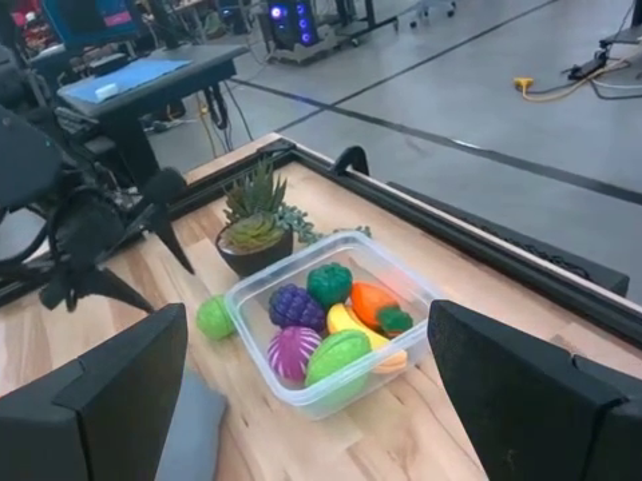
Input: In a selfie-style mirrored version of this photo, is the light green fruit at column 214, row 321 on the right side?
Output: yes
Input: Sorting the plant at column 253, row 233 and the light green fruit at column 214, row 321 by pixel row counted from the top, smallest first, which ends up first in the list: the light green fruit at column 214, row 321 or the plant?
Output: the plant
